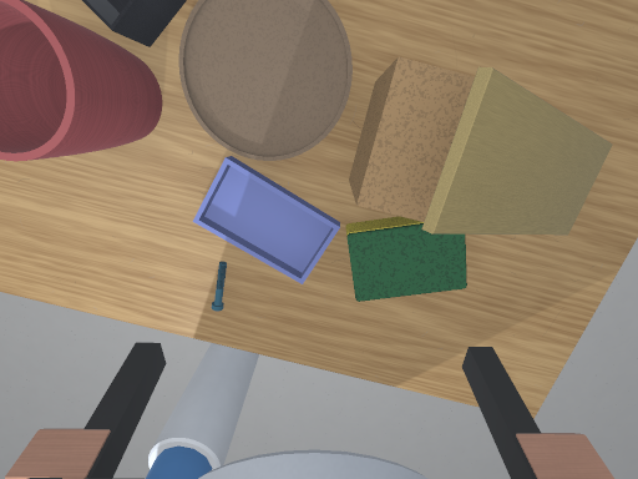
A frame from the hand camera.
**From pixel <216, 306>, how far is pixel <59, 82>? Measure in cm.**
23.9cm

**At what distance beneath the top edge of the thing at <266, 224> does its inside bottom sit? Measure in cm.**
1.5cm

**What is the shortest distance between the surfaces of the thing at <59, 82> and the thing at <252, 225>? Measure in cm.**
6.8cm

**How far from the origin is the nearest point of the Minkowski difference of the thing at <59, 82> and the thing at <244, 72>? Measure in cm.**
2.2cm

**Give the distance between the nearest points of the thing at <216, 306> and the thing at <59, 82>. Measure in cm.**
13.4cm

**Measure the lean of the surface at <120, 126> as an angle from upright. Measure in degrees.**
2°

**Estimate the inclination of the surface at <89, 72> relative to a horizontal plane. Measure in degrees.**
90°

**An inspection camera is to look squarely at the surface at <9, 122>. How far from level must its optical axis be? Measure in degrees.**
1°

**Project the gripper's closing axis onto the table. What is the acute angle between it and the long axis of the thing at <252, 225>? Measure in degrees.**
30°

